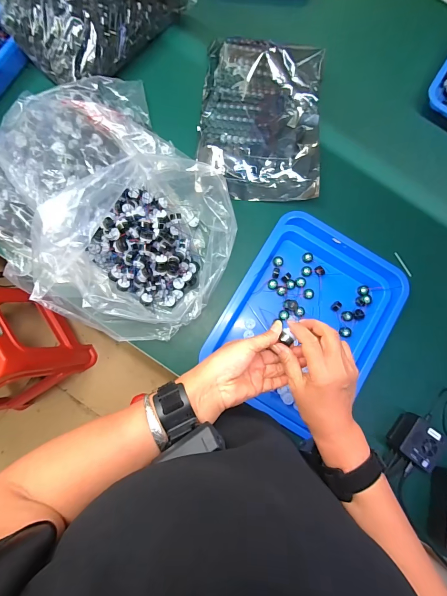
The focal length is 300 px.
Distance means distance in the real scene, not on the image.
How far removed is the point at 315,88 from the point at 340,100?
133 mm

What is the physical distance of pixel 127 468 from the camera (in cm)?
28.7

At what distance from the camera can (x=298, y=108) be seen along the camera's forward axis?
0.630 metres

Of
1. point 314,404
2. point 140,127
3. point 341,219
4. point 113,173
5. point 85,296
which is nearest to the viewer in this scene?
point 314,404

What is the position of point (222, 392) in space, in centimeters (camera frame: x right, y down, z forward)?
(-0.1, 10.6, 33.4)

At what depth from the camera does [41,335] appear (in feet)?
4.672

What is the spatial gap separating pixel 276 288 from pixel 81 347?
101.8 centimetres

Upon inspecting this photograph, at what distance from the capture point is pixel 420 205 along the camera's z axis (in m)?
0.743

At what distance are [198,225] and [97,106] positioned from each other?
0.271m

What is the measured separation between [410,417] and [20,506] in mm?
632

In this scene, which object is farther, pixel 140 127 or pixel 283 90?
pixel 283 90

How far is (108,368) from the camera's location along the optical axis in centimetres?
133.4

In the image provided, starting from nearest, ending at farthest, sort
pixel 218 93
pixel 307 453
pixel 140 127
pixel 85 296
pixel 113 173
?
pixel 307 453 → pixel 113 173 → pixel 85 296 → pixel 140 127 → pixel 218 93

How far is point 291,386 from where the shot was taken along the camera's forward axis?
36.6 cm

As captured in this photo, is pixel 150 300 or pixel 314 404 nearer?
pixel 314 404

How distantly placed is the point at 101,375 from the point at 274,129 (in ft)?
3.894

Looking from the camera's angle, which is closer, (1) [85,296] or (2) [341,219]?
(1) [85,296]

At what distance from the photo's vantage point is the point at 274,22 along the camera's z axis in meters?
0.709

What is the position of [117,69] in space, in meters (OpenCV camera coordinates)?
(-0.228, -0.494, 0.643)

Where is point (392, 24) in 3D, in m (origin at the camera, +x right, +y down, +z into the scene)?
(0.373, -0.602, 0.654)

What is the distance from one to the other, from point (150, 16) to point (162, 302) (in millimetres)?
605

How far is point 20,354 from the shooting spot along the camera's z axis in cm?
89.4

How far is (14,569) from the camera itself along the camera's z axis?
176mm
